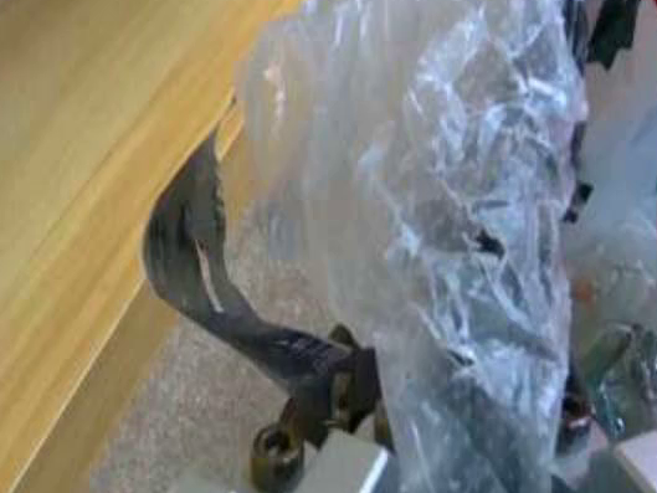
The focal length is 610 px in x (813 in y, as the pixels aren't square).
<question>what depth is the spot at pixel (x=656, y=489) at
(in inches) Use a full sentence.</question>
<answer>From the viewpoint of this photo, the spot at pixel (x=656, y=489) is 3.2 inches away.</answer>
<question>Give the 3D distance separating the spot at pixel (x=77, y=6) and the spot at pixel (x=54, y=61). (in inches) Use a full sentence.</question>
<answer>The spot at pixel (x=77, y=6) and the spot at pixel (x=54, y=61) sit about 1.7 inches from each other.</answer>
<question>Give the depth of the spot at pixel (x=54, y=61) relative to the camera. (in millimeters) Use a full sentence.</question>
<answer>The distance between the lens and the spot at pixel (x=54, y=61) is 432 millimeters.</answer>
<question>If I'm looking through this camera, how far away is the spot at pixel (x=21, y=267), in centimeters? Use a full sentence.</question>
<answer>The depth of the spot at pixel (x=21, y=267) is 36.8 centimeters.</answer>
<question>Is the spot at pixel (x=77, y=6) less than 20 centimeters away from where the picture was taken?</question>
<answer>no</answer>
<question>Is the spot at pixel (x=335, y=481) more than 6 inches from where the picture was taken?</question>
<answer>no</answer>
